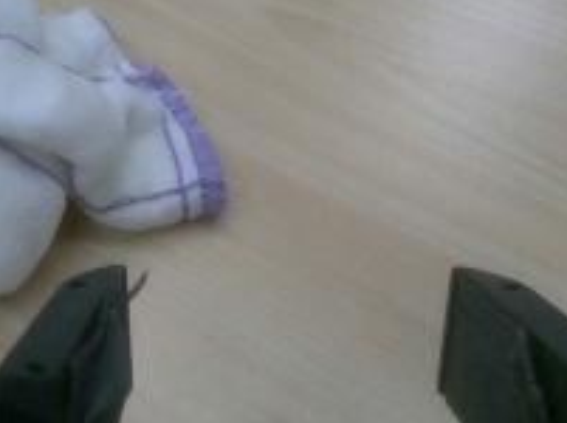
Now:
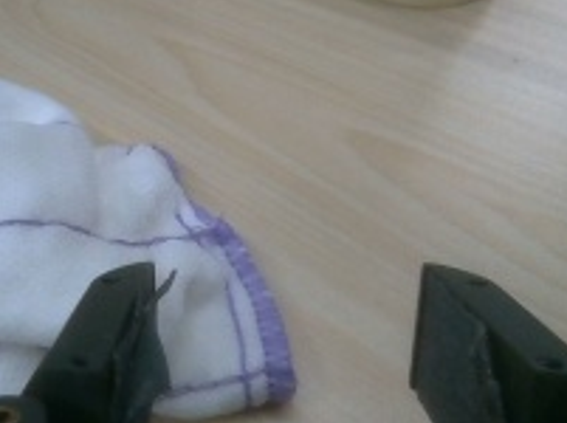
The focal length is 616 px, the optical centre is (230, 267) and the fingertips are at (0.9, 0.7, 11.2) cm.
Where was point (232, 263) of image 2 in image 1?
[167, 104]
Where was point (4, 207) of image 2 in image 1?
out of view
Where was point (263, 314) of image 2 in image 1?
[196, 143]
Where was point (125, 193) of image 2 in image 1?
[68, 37]
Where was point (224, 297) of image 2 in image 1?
[161, 130]
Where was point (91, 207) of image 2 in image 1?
[39, 36]
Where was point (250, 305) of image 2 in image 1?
[185, 137]
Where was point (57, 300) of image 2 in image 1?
[14, 96]
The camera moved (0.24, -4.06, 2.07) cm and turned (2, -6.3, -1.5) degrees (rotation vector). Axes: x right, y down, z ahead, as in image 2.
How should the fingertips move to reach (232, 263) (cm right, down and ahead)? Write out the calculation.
Match in image 1: (167, 104)
Lens distortion: small
Corrected for the turn = (167, 104) rotated by (-2, 6.3, 1.5) degrees = (239, 127)
Parallax in y = 127 − 263 = -136 px
Pixels from centre = 127 − 267 = -140 px
Depth = (focal length × move down − pixels from centre × move ahead) / parallax = (616 × (-4.06) − (-140) × 2.07) / (-136) = (-2500.96 − (-289.8)) / (-136) = -2211.16 / (-136) = 16.3 cm
Right of the camera = (x − centre x) × depth / focal length = (232 − 230) × 16.3 / 616 = 0.1 cm
Down from the camera = (y − centre y) × depth / focal length = (263 − 267) × 16.3 / 616 = -0.1 cm
From the fingertips = (right, down, depth) − fingertips = (0.1, -0.1, 16.3) − (0.9, 0.7, 11.2) = (-0.8, -0.8, 5.1) cm
Between the fingers? no
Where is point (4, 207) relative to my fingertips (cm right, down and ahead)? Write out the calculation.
Match in image 1: out of view, so can't triangulate
Depth ≈ 12.3 cm
Right of the camera = (x − centre x) × depth / focal length = (4 − 230) × 12.3 / 616 = -4.5 cm
Down from the camera = (y − centre y) × depth / focal length = (207 − 267) × 12.3 / 616 = -1.2 cm
From the fingertips = (right, down, depth) − fingertips = (-4.5, -1.2, 12.3) − (0.9, 0.7, 11.2) = (-5.4, -1.9, 1.1) cm
Between the fingers? no
